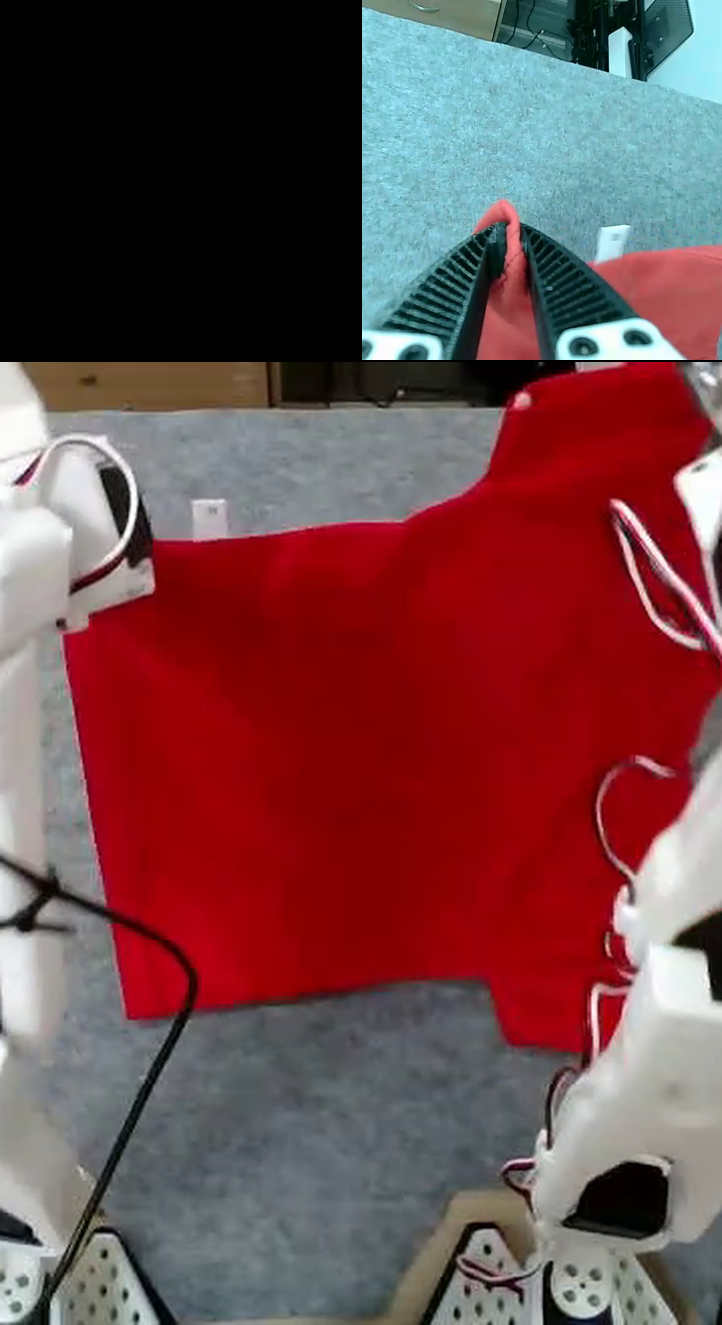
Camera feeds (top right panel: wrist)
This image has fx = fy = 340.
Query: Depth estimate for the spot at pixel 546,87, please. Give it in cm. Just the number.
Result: 39.9
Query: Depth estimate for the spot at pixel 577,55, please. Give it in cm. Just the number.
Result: 112.8
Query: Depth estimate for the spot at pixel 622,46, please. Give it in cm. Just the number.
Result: 102.9
